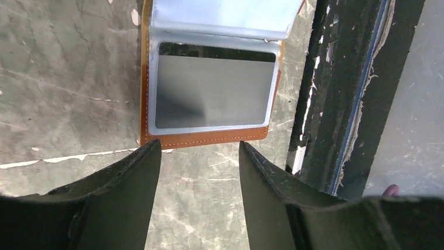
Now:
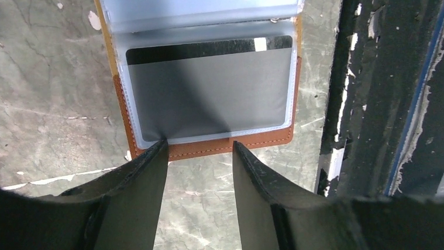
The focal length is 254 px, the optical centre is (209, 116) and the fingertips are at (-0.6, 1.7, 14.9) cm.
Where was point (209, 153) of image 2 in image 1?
[205, 143]
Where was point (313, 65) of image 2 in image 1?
[289, 77]
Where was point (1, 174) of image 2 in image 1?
[15, 149]
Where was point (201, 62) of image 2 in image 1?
[213, 62]
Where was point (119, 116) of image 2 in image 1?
[139, 102]
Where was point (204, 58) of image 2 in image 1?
[216, 60]
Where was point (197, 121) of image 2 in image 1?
[201, 114]
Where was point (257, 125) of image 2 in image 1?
[245, 121]
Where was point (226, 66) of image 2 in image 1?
[230, 69]
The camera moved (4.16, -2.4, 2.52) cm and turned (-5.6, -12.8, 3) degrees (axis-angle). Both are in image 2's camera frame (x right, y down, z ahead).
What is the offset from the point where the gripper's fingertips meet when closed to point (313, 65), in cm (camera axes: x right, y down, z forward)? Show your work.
In image 1: (289, 77)
Lens distortion: small
With the camera's turn undone = (289, 77) rotated by (5.6, 12.8, -3) degrees = (357, 39)
Parallax in x = 357 - 313 = 44 px
Pixels from centre = 357 - 209 = 148 px
Depth = (focal length · move right - pixels from centre · move ahead) / parallax = (254 · 4.16 - 148 · 2.52) / 44 = (1056.64 - 372.96) / 44 = 683.68 / 44 = 15.5 cm
Right of the camera = (x - centre x) · depth / focal length = (313 - 209) · 15.5 / 254 = 6.3 cm
Down from the camera = (y - centre y) · depth / focal length = (65 - 116) · 15.5 / 254 = -3.1 cm
From the fingertips = (right, down, depth) - fingertips = (6.3, -3.1, 15.5) - (-0.6, 1.7, 14.9) = (6.9, -4.8, 0.6) cm
Would closing now pinch that exact spot? no
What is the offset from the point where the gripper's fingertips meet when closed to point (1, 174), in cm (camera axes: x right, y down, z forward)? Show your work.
In image 1: (15, 149)
Lens distortion: small
With the camera's turn undone = (15, 149) rotated by (5.6, 12.8, -3) degrees = (95, 129)
Parallax in x = 95 - 1 = 94 px
Pixels from centre = 95 - 209 = -114 px
Depth = (focal length · move right - pixels from centre · move ahead) / parallax = (254 · 4.16 - (-114) · 2.52) / 94 = (1056.64 - (-287.28)) / 94 = 1343.92 / 94 = 14.3 cm
Right of the camera ≈ -11.9 cm
Down from the camera ≈ 3.3 cm
From the fingertips = (right, down, depth) - fingertips = (-11.9, 3.3, 14.3) - (-0.6, 1.7, 14.9) = (-11.3, 1.6, -0.6) cm
Would closing now pinch that exact spot? no
